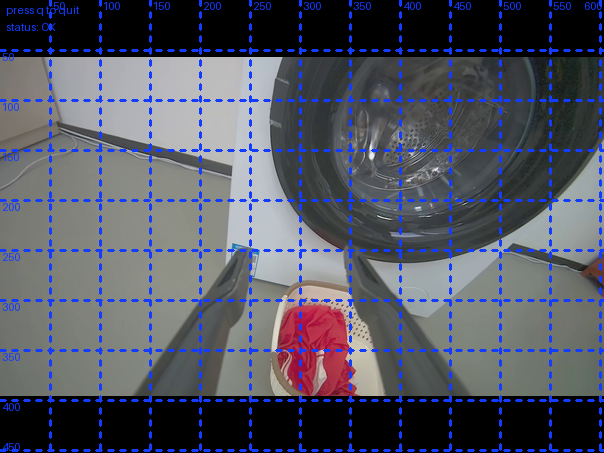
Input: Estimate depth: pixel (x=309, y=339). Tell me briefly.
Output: Pixel (x=309, y=339) sits 16.8 inches from the camera.
